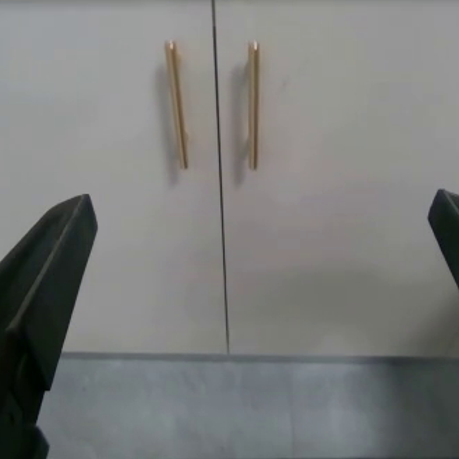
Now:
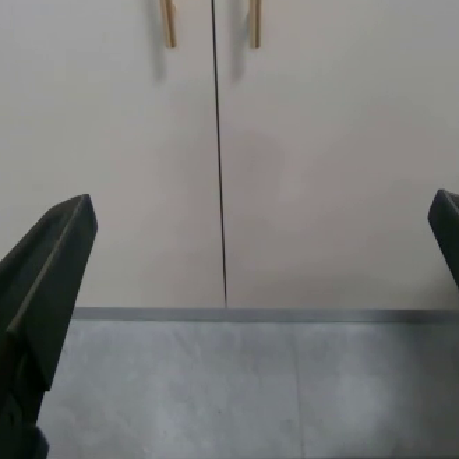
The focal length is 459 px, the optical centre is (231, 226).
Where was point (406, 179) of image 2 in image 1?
[384, 258]
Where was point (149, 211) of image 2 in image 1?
[162, 279]
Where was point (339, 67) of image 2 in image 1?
[325, 177]
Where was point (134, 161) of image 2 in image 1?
[150, 242]
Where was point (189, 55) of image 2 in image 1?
[198, 168]
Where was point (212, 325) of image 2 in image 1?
[216, 364]
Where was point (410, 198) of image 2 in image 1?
[389, 272]
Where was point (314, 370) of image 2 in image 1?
[307, 408]
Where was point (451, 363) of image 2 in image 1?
[430, 403]
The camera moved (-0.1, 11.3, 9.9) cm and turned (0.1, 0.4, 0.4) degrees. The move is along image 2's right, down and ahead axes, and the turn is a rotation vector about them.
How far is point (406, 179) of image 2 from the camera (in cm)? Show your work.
In image 1: (384, 258)
Lens distortion: small
Corrected for the turn = (384, 258) rotated by (-0.1, -0.4, -0.4) degrees = (381, 258)
Shift in y = 258 - 179 = 79 px
Pixels from centre = 258 - 226 = 32 px
Depth = (focal length · move down - pixels from centre · move ahead) / shift = (459 · 11.3 - 32 · 9.9) / 79 = (5186.7 - 316.8) / 79 = 4869.9 / 79 = 61.6 cm
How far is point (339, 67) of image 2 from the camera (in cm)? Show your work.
In image 1: (325, 177)
Lens distortion: small
Corrected for the turn = (325, 177) rotated by (-0.1, -0.4, -0.4) degrees = (321, 177)
Shift in y = 177 - 67 = 110 px
Pixels from centre = 177 - 226 = -49 px
Depth = (focal length · move down - pixels from centre · move ahead) / shift = (459 · 11.3 - (-49) · 9.9) / 110 = (5186.7 - (-485.1)) / 110 = 5671.8 / 110 = 51.6 cm
